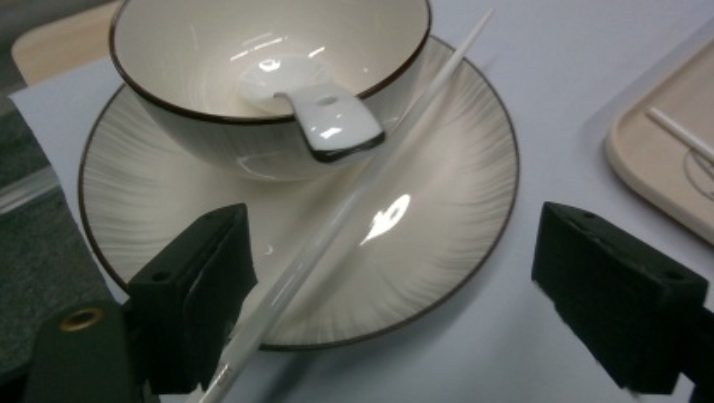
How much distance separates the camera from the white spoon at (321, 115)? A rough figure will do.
around 9cm

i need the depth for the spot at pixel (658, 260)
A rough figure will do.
around 7cm

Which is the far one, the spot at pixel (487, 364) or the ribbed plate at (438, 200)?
the ribbed plate at (438, 200)

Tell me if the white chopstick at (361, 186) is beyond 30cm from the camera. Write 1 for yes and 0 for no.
0

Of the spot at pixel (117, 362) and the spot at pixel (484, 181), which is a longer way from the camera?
the spot at pixel (484, 181)

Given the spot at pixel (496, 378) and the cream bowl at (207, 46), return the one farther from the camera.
the cream bowl at (207, 46)

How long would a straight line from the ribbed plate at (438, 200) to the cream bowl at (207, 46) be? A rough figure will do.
around 12cm

